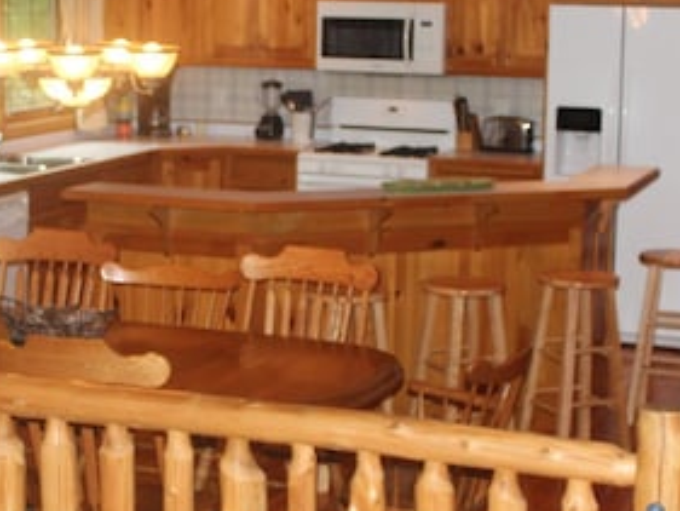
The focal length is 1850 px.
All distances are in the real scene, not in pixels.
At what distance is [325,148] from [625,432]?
11.5 ft

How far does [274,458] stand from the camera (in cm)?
550

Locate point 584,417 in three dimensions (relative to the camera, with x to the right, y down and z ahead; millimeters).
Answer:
(995, 662, 7674)

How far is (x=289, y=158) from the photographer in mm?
10544

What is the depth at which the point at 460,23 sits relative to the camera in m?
10.3

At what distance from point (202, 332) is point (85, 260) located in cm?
76

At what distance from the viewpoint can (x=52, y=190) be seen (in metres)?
9.22

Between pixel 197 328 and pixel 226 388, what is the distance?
0.89 meters

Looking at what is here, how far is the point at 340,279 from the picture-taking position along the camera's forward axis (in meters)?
5.81

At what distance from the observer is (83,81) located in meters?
5.94

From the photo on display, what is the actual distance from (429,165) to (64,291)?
4.12 metres

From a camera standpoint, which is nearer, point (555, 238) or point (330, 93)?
point (555, 238)

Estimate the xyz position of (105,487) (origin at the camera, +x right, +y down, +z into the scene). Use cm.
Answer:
(-46, 45, 358)

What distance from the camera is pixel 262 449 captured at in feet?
17.8

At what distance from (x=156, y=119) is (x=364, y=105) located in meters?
1.27

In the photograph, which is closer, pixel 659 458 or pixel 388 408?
pixel 659 458

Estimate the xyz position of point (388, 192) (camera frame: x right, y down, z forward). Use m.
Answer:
(0.19, -0.25, 7.44)

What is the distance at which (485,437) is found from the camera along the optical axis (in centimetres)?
328

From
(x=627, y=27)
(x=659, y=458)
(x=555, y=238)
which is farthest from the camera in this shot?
(x=627, y=27)

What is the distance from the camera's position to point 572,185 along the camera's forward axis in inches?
307

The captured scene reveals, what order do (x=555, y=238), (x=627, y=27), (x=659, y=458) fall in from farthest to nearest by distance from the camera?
(x=627, y=27)
(x=555, y=238)
(x=659, y=458)

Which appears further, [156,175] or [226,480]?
[156,175]

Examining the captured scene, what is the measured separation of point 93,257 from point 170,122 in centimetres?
512
